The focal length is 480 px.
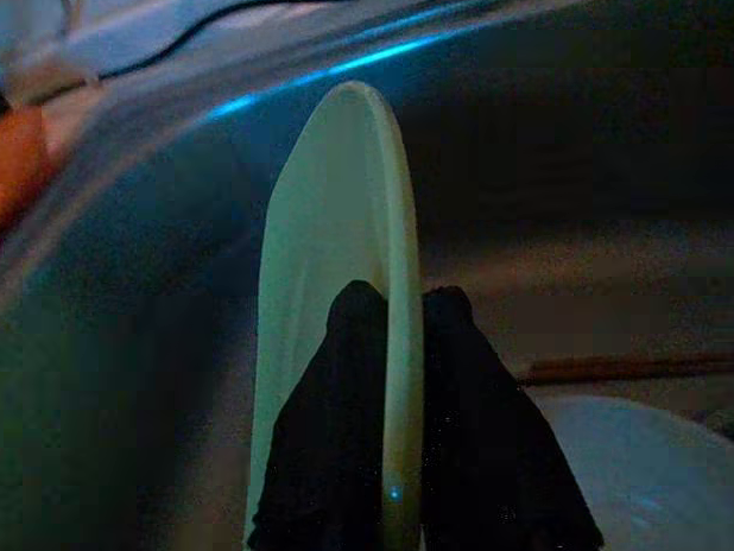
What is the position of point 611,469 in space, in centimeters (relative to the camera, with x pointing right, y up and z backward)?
(13.3, -10.6, -26.0)

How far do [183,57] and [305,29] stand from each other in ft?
0.340

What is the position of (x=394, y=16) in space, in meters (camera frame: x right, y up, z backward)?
(0.016, 0.146, -0.266)

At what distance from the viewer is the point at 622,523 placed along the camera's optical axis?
24.7 centimetres

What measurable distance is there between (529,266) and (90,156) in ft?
0.959

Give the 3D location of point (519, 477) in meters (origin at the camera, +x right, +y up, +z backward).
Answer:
(0.018, -0.024, -0.057)

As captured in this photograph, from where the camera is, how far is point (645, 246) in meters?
0.296

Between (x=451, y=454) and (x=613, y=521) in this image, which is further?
(x=613, y=521)

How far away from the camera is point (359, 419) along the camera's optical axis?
62 millimetres

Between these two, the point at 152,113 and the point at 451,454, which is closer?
the point at 451,454

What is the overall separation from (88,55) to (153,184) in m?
0.151

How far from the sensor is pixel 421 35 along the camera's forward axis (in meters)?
0.248

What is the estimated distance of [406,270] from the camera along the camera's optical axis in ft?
0.249

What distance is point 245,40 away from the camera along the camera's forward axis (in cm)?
31.8

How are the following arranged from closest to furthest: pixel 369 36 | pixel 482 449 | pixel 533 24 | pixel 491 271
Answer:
pixel 482 449 → pixel 533 24 → pixel 369 36 → pixel 491 271

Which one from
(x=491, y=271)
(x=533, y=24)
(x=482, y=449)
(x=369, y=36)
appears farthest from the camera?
(x=491, y=271)

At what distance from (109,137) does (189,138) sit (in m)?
0.062

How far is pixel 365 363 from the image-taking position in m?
0.068

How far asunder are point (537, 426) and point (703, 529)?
0.798 ft

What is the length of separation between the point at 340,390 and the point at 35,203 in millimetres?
298

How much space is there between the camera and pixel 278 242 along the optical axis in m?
0.215

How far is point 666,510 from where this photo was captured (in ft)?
0.797

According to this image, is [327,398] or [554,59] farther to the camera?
[554,59]
